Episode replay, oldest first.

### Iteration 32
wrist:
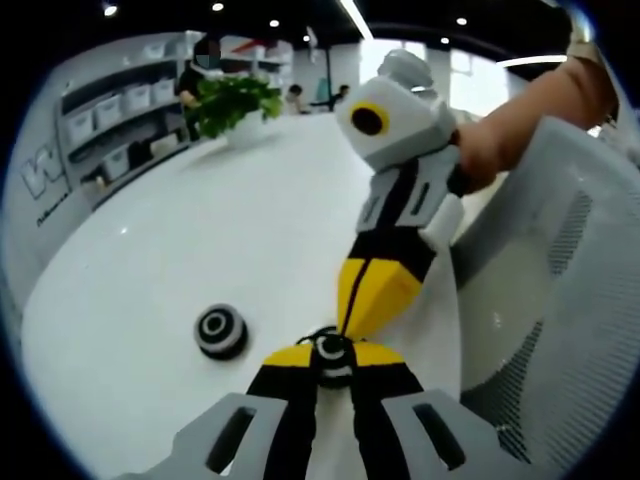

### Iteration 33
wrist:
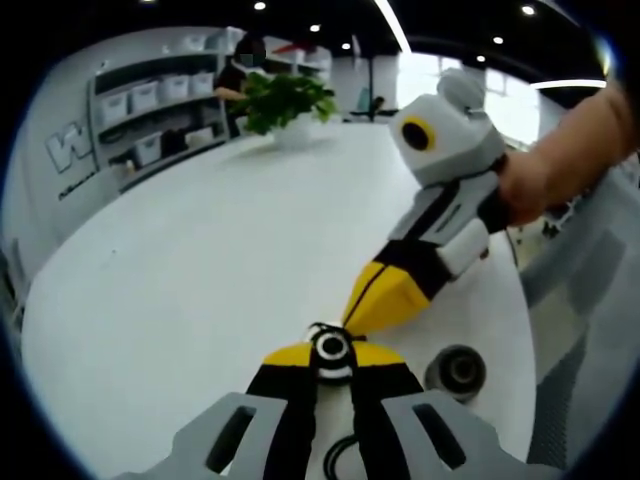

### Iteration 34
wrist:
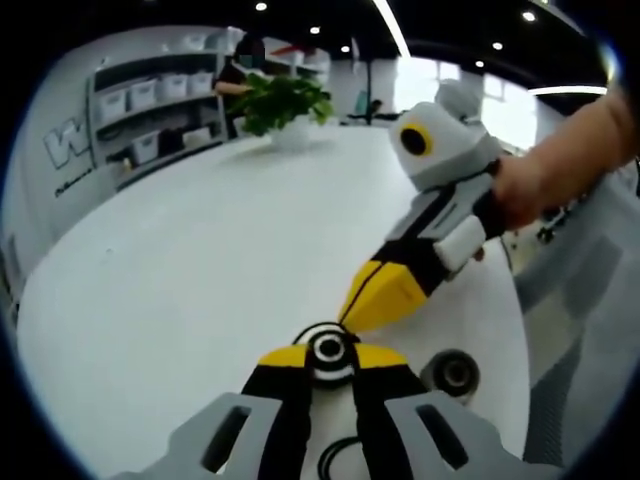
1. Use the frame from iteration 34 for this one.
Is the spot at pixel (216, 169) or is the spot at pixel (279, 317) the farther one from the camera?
spot at pixel (216, 169)
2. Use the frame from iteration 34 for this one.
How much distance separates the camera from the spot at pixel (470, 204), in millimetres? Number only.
102
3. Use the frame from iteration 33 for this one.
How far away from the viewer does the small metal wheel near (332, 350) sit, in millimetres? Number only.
116
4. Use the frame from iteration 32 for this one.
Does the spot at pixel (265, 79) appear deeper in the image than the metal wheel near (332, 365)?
yes
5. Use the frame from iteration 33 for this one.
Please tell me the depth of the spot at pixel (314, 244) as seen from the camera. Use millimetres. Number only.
235
